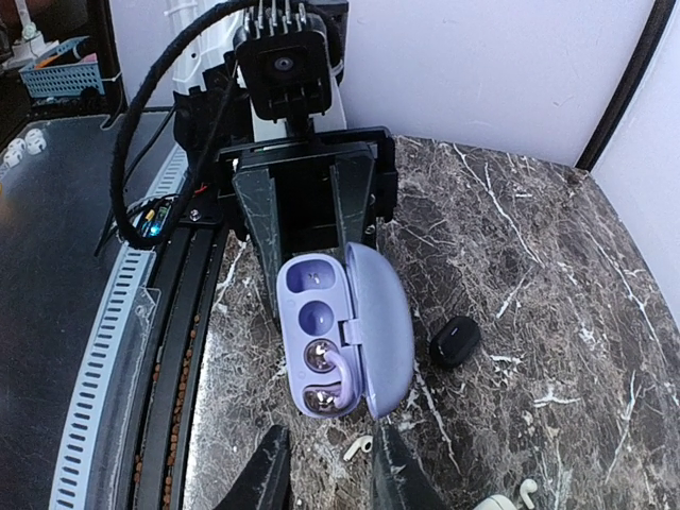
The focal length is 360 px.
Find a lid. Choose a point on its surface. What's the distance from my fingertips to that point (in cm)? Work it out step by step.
Where the fingertips would meet: pixel (331, 440), depth ≈ 9.4 cm
Lid: pixel (384, 328), depth ≈ 11.7 cm
Ahead = object depth − fingertip depth = 11.7 − 9.4 = 2.3 cm
Right of the fingertips ≈ 1.7 cm
Down from the fingertips ≈ -2.8 cm
Straight-line distance = √(ahead² + right² + down²) = √(2.3² + 1.7² + (-2.8)²) = 4.0 cm
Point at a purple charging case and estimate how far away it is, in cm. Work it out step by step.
Location: (353, 308)
Edge pixels: (337, 260), (358, 404)
Size in pixels = √((358 − 337)² + (404 − 260)²) = 146 px
True size ≈ 5.4 cm
Depth = focal length × true size / size in pixels = 360 × 5.4 / 146 = 13.3 cm
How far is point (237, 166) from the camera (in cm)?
18.0
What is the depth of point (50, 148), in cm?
50.8
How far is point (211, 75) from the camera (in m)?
0.285
